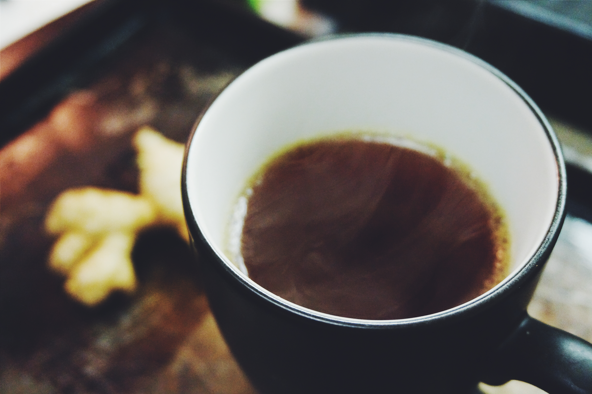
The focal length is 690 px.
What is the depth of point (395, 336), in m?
0.147
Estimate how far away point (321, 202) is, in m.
0.226
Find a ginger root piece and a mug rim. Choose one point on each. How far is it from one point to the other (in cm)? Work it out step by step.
Ginger root piece: pixel (116, 221), depth: about 23.8 cm
Mug rim: pixel (441, 314), depth: about 14.8 cm
Difference across the image: about 9.5 cm
Depth difference = 23.8 - 14.8 = 9.0 cm
Straight-line distance = sqrt(difference across the image^2 + depth difference^2) = sqrt(9.5^2 + 9.0^2) = 13.1 cm
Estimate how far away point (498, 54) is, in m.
0.271
